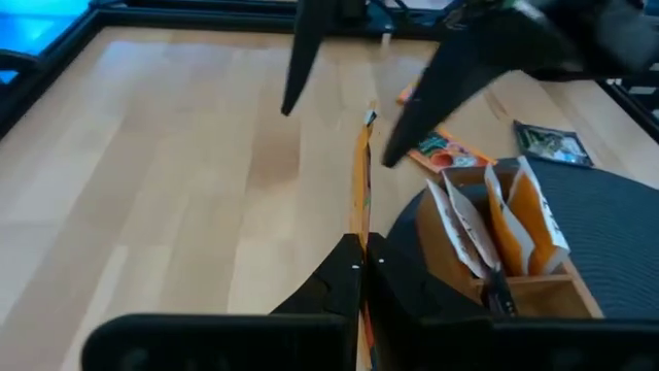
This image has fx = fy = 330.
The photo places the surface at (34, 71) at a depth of 37.1 centimetres.
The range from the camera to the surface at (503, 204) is 21.5 centimetres.
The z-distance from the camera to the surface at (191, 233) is 27.2 centimetres.
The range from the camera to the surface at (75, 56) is 42.6 centimetres.
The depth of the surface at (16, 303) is 22.6 centimetres.
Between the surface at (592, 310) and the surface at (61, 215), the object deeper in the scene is the surface at (61, 215).
